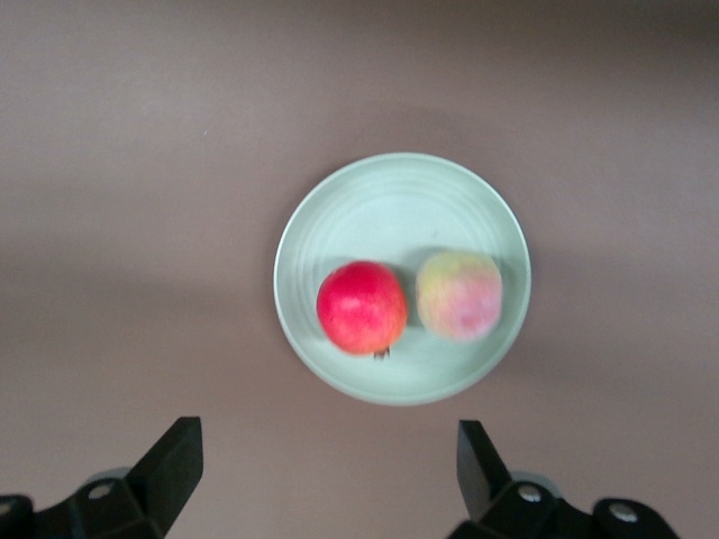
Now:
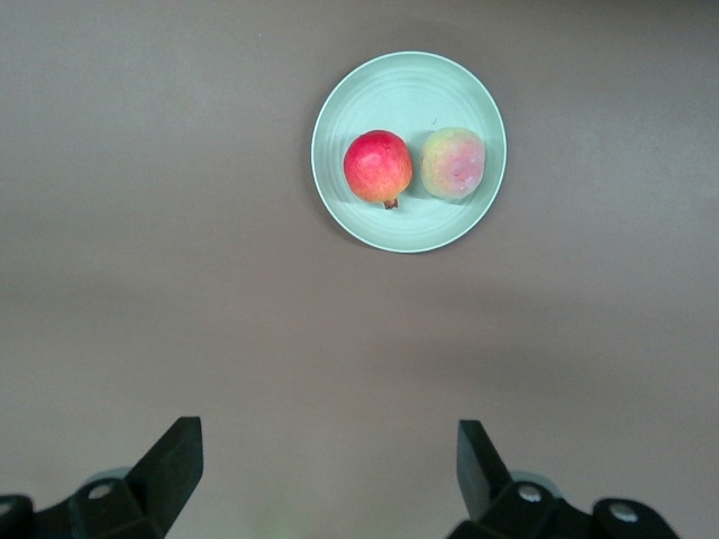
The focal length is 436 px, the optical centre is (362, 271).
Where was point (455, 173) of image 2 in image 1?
[462, 319]
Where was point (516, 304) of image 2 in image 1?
[545, 451]
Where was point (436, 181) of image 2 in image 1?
[438, 325]
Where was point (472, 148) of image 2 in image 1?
[484, 286]
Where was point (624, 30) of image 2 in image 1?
[682, 109]
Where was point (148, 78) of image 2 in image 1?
[66, 192]
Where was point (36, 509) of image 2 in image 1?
on the gripper
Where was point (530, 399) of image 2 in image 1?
out of view
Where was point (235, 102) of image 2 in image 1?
[176, 218]
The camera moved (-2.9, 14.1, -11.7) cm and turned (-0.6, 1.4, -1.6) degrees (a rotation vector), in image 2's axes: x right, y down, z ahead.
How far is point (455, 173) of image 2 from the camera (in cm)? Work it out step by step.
In image 1: (462, 319)
Lens distortion: small
Without the rotation = (462, 319) rotated by (0.6, -1.4, 1.6) degrees = (449, 317)
Shift in y = 317 - 173 = 144 px
Pixels from centre = 317 - 271 = 46 px
Depth = (focal length * move down - pixels from centre * move ahead) / shift = (436 * 14.1 - 46 * (-11.7)) / 144 = (6147.6 - (-538.2)) / 144 = 6685.8 / 144 = 46.4 cm
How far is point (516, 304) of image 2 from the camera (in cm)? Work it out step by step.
In image 1: (545, 451)
Lens distortion: small
Without the rotation = (545, 451) rotated by (0.6, -1.4, 1.6) degrees = (527, 449)
Shift in y = 449 - 304 = 145 px
Pixels from centre = 449 - 271 = 178 px
Depth = (focal length * move down - pixels from centre * move ahead) / shift = (436 * 14.1 - 178 * (-11.7)) / 145 = (6147.6 - (-2082.6)) / 145 = 8230.2 / 145 = 56.8 cm
